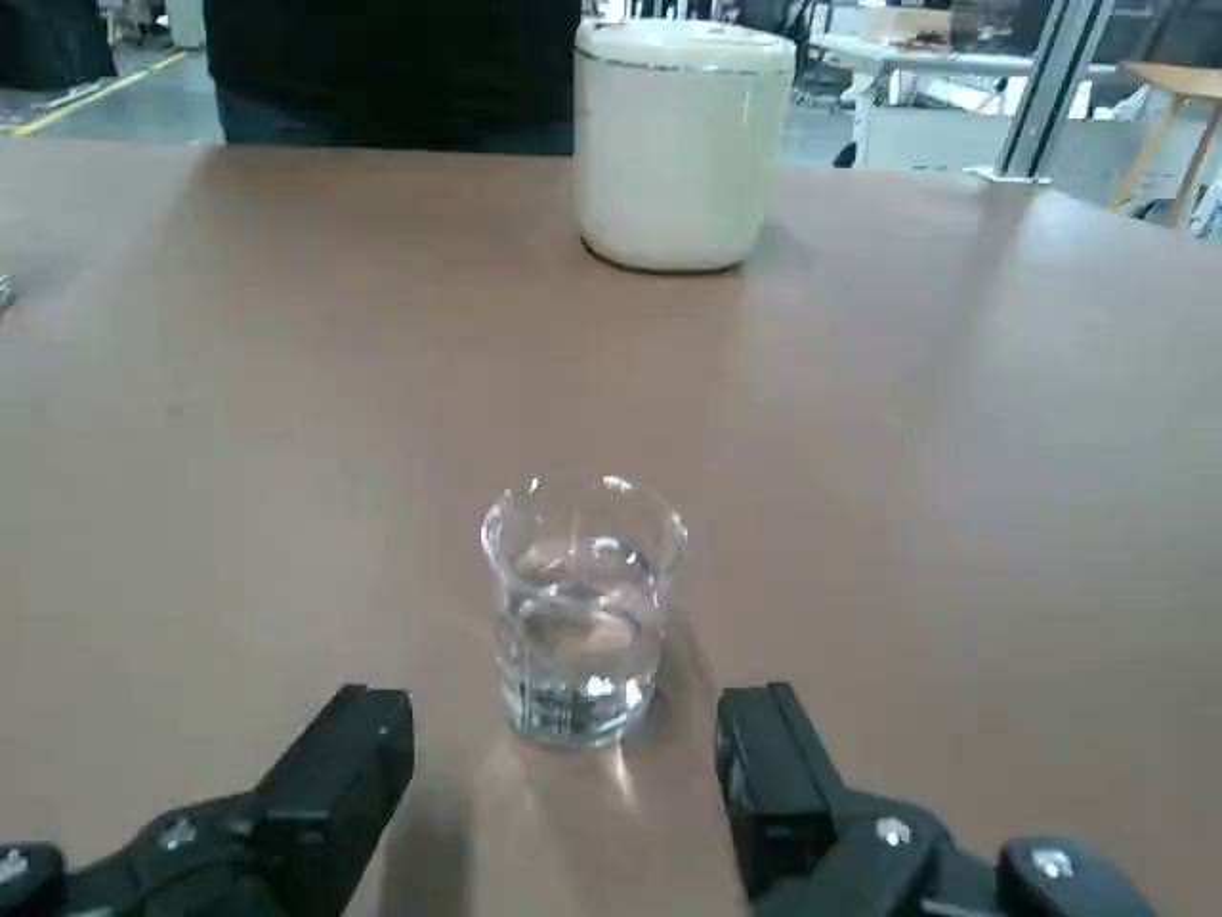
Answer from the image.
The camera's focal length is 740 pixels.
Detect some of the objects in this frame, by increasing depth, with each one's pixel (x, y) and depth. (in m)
1. white cylindrical container: [678, 125], 0.429 m
2. white desk: [1091, 157], 2.749 m

